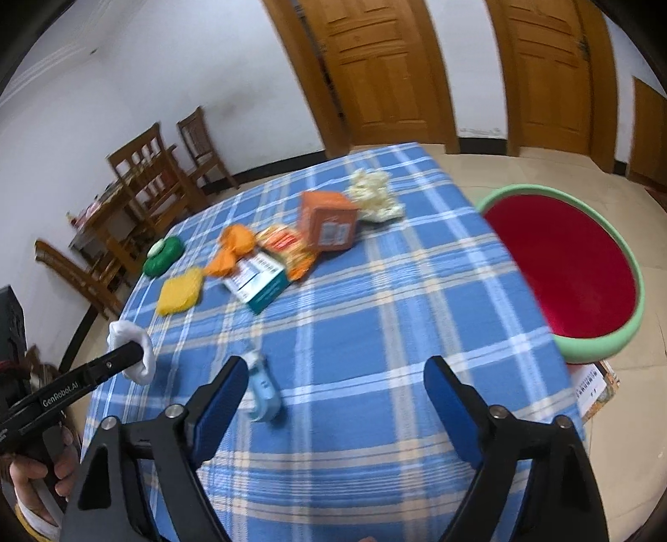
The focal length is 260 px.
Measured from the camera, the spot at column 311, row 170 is 17.4 inches away.
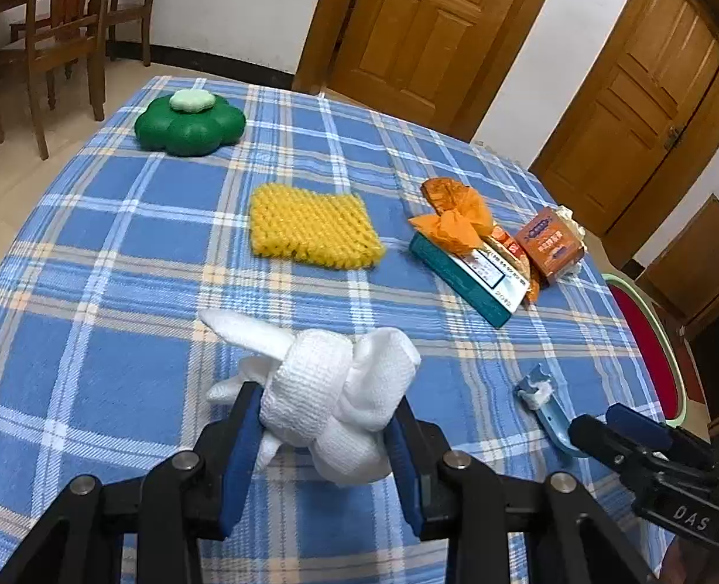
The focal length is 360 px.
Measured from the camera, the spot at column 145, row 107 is 11.0 inches away.
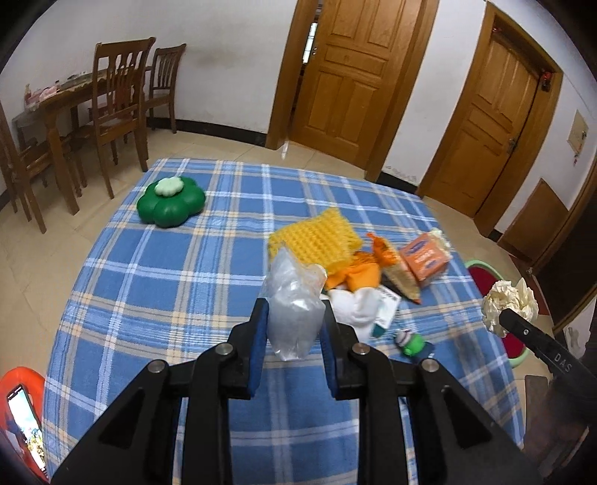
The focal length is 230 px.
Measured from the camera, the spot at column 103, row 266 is 7.5 inches away.
